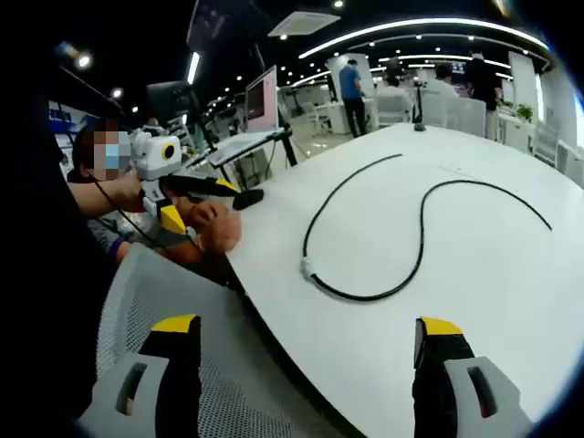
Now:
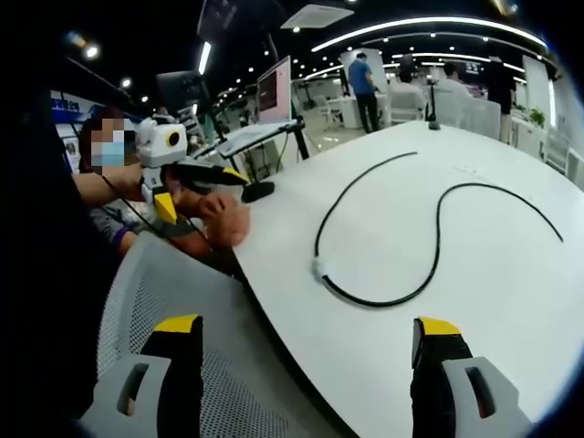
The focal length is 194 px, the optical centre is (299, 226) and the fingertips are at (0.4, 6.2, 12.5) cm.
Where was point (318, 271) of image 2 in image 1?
[306, 270]
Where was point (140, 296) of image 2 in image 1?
[136, 304]
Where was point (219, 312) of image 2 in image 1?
[214, 320]
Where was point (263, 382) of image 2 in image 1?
[258, 385]
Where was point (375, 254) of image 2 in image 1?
[361, 251]
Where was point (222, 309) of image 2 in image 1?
[216, 317]
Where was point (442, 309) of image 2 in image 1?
[427, 301]
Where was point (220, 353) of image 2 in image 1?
[215, 360]
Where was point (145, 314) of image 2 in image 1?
[140, 320]
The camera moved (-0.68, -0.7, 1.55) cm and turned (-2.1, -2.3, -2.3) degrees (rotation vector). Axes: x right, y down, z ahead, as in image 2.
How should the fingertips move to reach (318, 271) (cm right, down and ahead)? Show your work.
In image 1: (306, 270)
Lens distortion: small
Corrected for the turn = (306, 270) rotated by (2.1, 2.3, 2.3) degrees = (312, 263)
Parallax in y = 263 - 271 = -8 px, too small to triangulate
Depth by eye ≈ 27.6 cm
Right of the camera = (x - centre x) · depth / focal length = (318 - 299) · 27.6 / 194 = 2.7 cm
Down from the camera = (y - centre y) · depth / focal length = (271 - 226) · 27.6 / 194 = 6.4 cm
From the fingertips = (right, down, depth) - fingertips = (2.7, 6.4, 27.6) - (0.4, 6.2, 12.5) = (2.3, 0.2, 15.1) cm
Between the fingers? no
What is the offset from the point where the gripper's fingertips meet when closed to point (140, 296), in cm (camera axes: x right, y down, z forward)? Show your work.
In image 1: (136, 304)
Lens distortion: too large to triangulate
Depth by eye ≈ 15.4 cm
Right of the camera ≈ -18.2 cm
Down from the camera ≈ 7.9 cm
From the fingertips = (right, down, depth) - fingertips = (-18.2, 7.9, 15.4) - (0.4, 6.2, 12.5) = (-18.6, 1.7, 2.9) cm
Between the fingers? no
